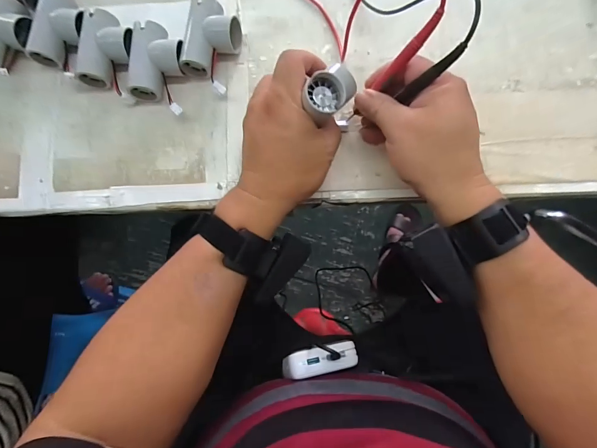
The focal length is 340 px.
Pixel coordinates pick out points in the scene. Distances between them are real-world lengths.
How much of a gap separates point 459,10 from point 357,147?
192 millimetres

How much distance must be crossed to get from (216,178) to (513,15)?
0.360 m

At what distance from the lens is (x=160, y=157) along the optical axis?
0.362 metres

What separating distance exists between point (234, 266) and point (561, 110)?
1.187 ft

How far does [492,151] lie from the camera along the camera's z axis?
1.123ft

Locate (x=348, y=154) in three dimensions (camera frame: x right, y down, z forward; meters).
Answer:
(0.052, -0.072, 0.352)

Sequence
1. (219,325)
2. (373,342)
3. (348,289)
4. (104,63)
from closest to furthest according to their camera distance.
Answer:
(219,325)
(104,63)
(373,342)
(348,289)

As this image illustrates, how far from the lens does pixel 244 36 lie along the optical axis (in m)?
0.375

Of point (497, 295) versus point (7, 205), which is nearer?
point (497, 295)

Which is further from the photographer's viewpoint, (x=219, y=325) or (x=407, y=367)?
(x=407, y=367)

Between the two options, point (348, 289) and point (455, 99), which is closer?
point (455, 99)

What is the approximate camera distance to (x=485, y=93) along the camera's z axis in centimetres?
35.2

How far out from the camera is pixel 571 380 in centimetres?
23.0

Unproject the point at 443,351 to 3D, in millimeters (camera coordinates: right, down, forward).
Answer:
(164, 144, 383)

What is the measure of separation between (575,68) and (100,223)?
1.229 meters

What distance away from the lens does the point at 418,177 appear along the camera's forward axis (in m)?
0.271

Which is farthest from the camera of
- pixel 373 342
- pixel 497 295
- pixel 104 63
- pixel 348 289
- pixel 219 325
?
pixel 348 289

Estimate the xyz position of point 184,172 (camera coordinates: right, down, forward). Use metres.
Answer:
(-0.120, -0.055, 0.358)

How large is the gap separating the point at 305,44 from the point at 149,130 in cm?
19.4

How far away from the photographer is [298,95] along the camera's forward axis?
277 millimetres

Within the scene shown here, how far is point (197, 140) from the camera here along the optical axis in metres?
0.360

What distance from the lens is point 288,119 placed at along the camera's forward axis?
0.273m

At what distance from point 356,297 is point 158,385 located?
2.781 feet
